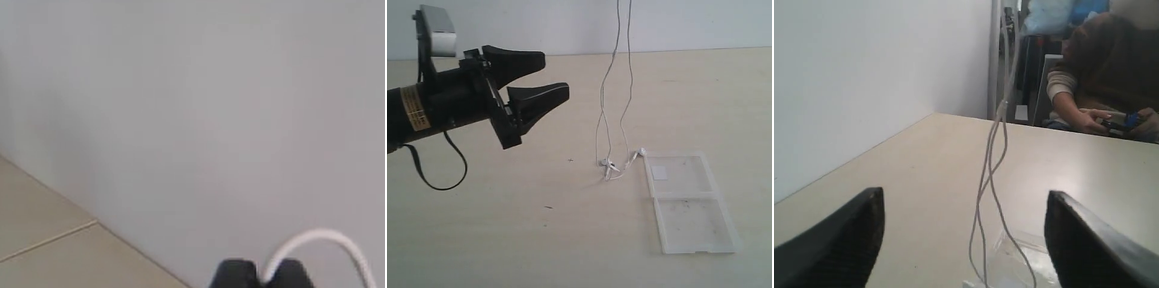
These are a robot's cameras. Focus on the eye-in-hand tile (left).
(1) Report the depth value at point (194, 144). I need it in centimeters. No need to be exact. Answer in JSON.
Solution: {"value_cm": 84}
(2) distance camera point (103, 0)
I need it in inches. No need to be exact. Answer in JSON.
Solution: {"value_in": 36}
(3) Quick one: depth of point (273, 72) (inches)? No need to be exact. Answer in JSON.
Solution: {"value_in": 27}
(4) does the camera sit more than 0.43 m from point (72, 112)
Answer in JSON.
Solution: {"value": true}
